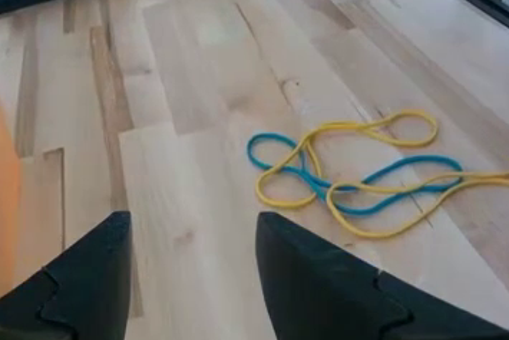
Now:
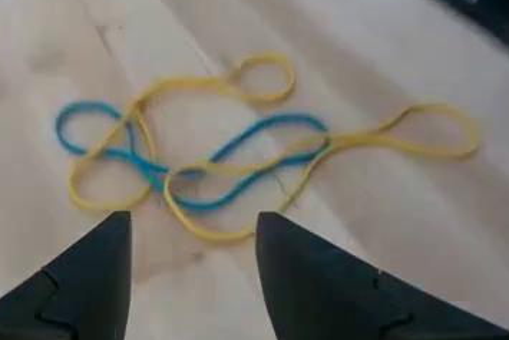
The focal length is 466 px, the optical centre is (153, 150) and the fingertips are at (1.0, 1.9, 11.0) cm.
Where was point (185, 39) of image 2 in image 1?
[348, 94]
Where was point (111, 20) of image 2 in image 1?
[289, 78]
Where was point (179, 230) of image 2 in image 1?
[337, 226]
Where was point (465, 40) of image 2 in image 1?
out of view
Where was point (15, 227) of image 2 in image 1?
[218, 211]
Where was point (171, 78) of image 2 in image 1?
[335, 122]
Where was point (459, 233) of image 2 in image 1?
out of view
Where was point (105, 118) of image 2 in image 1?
[283, 146]
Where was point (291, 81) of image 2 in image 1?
[434, 132]
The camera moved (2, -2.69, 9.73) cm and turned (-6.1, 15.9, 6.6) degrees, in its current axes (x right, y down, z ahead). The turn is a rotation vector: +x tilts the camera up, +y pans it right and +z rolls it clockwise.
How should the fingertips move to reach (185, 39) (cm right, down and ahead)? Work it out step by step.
Same point in image 1: (348, 94)
Lens distortion: small, but the shift is too small to rely on once the turn is undone
Depth by eye ≈ 26.3 cm
Right of the camera = (x − centre x) × depth / focal length = (185 − 153) × 26.3 / 466 = 1.8 cm
Down from the camera = (y − centre y) × depth / focal length = (39 − 150) × 26.3 / 466 = -6.3 cm
Offset = (right, down, depth) − fingertips = (1.8, -6.3, 26.3) − (1.0, 1.9, 11.0) = (0.8, -8.2, 15.3) cm
If I closed now, would that point be between the fingertips? no
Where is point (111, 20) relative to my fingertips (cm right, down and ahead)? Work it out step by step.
Same point in image 1: (289, 78)
Lens distortion: small
Without the rotation = (289, 78) rotated by (6.1, -15.9, -6.6) degrees = (146, 22)
Disparity in x = 146 − 111 = 35 px
Pixels from centre = 146 − 153 = -7 px
Depth = (focal length × move right − pixels from centre × move ahead) / disparity = (466 × 2 − (-7) × 9.73) / 35 = (932 − (-68.11)) / 35 = 1000.11 / 35 = 28.6 cm
Right of the camera = (x − centre x) × depth / focal length = (111 − 153) × 28.6 / 466 = -2.6 cm
Down from the camera = (y − centre y) × depth / focal length = (20 − 150) × 28.6 / 466 = -8.0 cm
Offset = (right, down, depth) − fingertips = (-2.6, -8.0, 28.6) − (1.0, 1.9, 11.0) = (-3.6, -9.9, 17.6) cm
If I closed now, would that point be between the fingertips? no
